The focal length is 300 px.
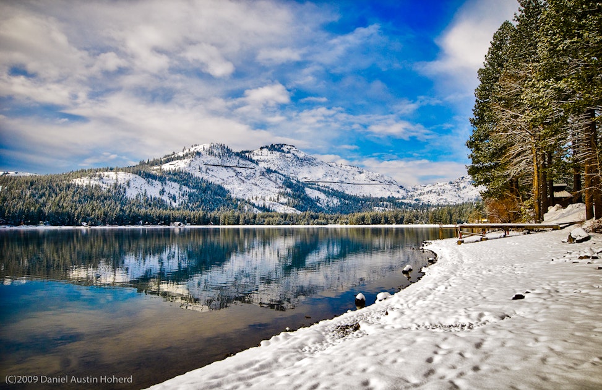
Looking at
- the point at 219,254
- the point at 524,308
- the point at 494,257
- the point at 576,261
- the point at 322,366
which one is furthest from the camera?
the point at 219,254

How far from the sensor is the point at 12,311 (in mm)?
17234

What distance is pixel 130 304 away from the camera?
731 inches

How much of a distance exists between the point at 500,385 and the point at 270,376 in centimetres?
413

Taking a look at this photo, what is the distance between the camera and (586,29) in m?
15.5

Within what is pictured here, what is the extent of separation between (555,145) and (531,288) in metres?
18.8

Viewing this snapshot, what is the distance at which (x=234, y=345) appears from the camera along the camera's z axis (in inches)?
456

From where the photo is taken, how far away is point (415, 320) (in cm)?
902

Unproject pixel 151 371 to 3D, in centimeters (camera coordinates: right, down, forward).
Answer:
(-495, 586, 983)

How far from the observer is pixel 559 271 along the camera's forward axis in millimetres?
12617

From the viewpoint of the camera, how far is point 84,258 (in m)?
41.3

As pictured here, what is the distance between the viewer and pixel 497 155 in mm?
31156

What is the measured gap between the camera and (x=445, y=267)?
20531 mm

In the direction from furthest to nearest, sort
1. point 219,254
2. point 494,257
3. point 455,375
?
point 219,254
point 494,257
point 455,375

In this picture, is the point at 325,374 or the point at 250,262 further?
the point at 250,262

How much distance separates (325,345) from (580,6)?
69.3 feet

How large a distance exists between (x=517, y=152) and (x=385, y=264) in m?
16.7

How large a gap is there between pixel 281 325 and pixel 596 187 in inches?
862

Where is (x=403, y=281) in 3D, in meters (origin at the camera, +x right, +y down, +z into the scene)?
(7.58, 6.42, 21.88)

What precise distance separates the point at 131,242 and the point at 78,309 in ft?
192

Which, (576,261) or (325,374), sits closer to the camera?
(325,374)

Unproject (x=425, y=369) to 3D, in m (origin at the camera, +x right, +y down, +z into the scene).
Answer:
(2.23, 3.14, 5.32)
